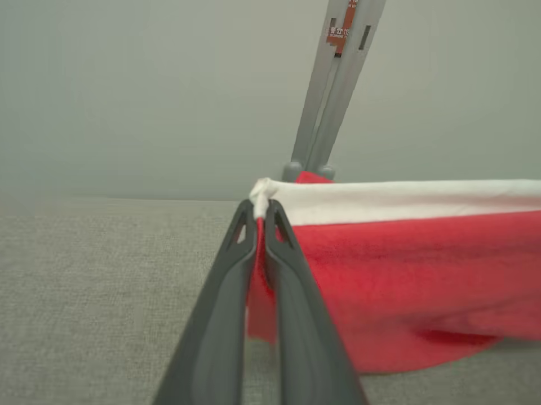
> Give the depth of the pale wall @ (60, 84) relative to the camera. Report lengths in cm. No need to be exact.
It's 41 cm away.
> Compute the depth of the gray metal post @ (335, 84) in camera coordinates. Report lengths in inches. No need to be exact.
Looks like 18 in.
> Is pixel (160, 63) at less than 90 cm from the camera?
Yes
